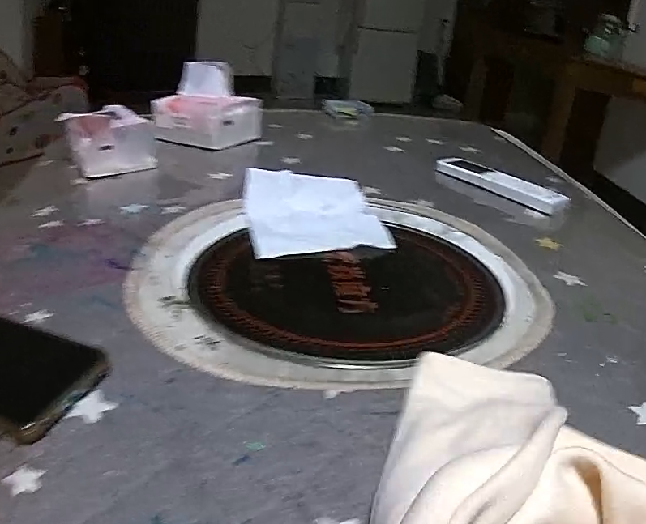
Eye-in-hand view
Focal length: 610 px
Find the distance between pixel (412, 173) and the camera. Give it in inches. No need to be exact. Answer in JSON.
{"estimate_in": 28}
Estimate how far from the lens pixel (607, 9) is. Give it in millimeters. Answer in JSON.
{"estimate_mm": 2889}
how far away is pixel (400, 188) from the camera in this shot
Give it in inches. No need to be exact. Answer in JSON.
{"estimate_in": 25}
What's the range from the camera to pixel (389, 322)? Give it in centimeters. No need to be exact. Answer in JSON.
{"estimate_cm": 40}
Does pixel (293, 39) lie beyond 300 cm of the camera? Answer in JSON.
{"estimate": true}
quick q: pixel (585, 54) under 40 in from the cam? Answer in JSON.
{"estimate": false}
